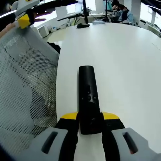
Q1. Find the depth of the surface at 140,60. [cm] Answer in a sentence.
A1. From the viewpoint of this photo, the surface at 140,60 is 17 cm away.

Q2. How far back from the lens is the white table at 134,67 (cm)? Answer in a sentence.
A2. Relative to the camera, the white table at 134,67 sits at a depth of 16 cm.

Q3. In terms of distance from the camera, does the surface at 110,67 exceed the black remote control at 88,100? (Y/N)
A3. Y

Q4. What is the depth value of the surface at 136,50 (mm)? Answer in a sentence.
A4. Along the camera's viewing axis, the surface at 136,50 is 199 mm out.

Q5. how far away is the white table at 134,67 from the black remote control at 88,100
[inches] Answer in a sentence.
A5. The actual distance between the black remote control at 88,100 and the white table at 134,67 is close to 7 in.

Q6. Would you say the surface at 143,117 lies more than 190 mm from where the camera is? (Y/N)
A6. N

